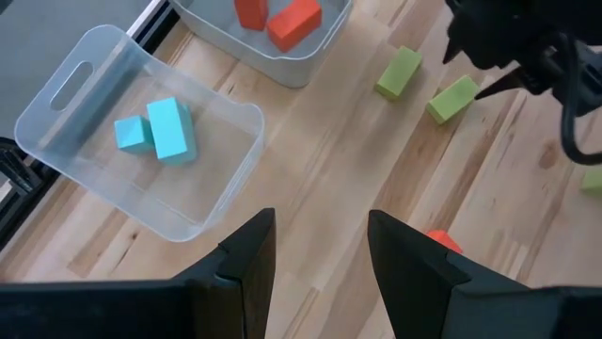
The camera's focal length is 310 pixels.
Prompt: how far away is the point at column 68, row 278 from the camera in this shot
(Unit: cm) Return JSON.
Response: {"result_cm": 32}

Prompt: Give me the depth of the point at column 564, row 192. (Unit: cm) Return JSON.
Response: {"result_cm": 34}

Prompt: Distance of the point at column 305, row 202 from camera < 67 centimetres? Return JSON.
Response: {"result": true}

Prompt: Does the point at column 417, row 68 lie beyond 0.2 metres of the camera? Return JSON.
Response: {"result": true}

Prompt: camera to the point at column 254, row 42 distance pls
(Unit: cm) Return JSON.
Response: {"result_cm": 37}

